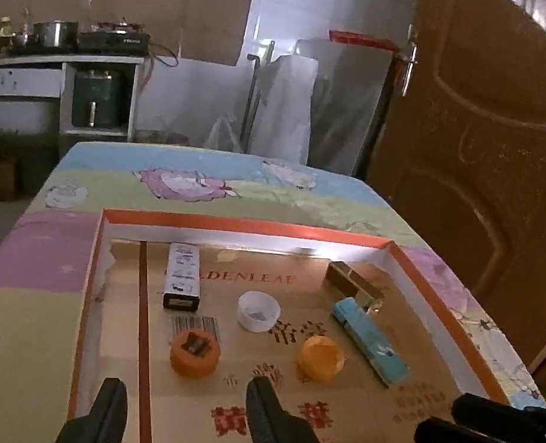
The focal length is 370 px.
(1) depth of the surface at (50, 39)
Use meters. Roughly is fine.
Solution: approx. 1.30 meters
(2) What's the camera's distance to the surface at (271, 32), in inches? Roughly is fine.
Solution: approx. 78 inches
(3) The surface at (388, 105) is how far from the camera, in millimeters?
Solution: approx. 1205 millimeters
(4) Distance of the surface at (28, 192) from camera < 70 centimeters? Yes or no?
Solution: no
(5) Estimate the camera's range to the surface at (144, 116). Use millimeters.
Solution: approx. 1932 millimeters
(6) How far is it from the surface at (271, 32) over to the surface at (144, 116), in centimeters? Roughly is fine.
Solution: approx. 91 centimeters
